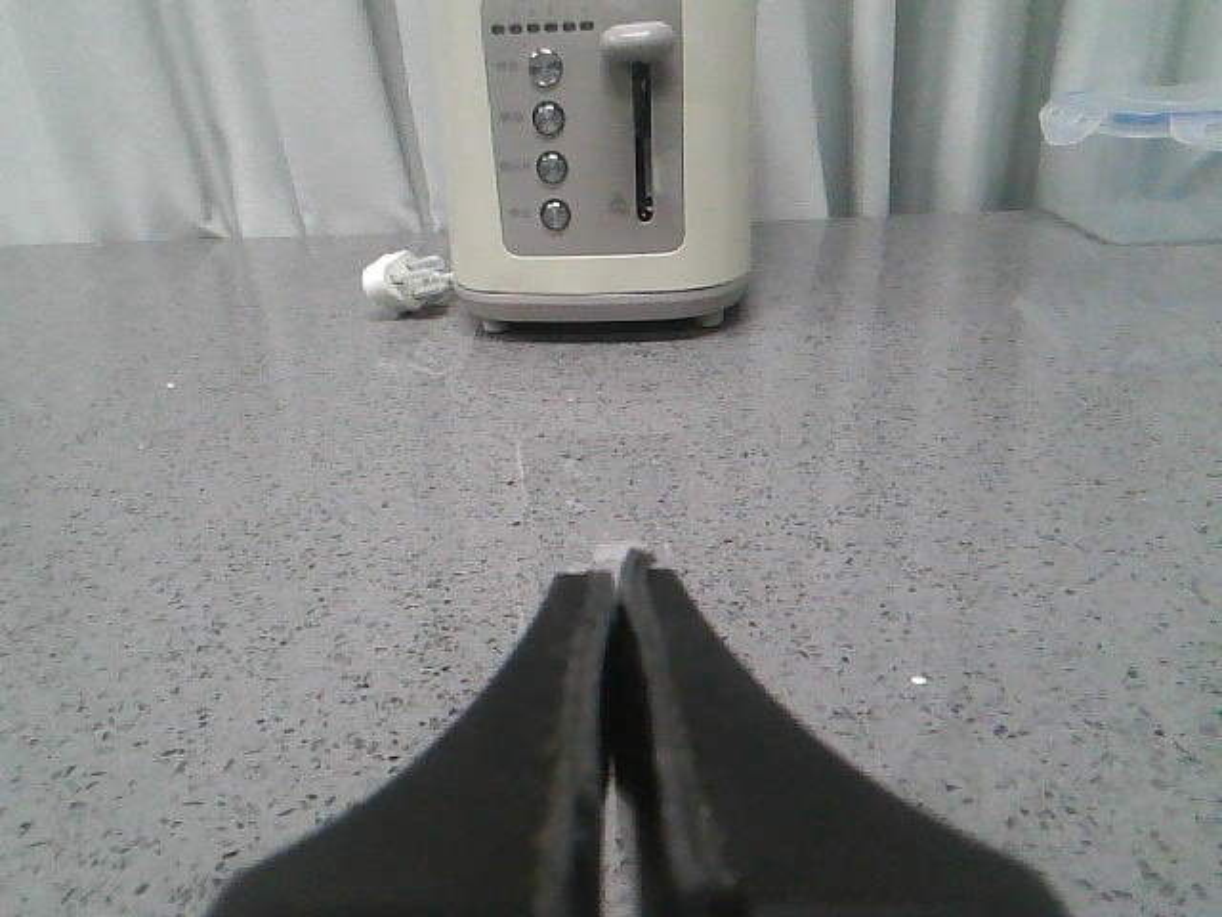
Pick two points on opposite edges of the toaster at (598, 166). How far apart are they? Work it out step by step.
Physical span ≈ 13.6 cm
Endpoints: (447, 166), (747, 166)
Span in pixels = 747 - 447 = 300 px
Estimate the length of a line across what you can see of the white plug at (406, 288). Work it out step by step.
Physical span ≈ 3.3 cm
Endpoints: (406, 251), (406, 310)
Span in pixels = 310 - 251 = 59 px
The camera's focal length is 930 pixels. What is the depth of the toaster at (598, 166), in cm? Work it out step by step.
Distance = focal length · physical span / span in pixels = 930 · 13.6 / 300 = 42.2 cm
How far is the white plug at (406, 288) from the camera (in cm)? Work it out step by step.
Distance = focal length · physical span / span in pixels = 930 · 3.3 / 59 = 52.0 cm
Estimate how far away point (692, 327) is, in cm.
46.4
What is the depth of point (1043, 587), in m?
0.256
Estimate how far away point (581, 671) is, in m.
0.093
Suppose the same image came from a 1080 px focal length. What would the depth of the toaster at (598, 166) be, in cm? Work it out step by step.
Distance = focal length · physical span / span in pixels = 1080 · 13.6 / 300 = 49.0 cm
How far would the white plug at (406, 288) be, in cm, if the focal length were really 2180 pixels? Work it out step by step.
Distance = focal length · physical span / span in pixels = 2180 · 3.3 / 59 = 121.9 cm
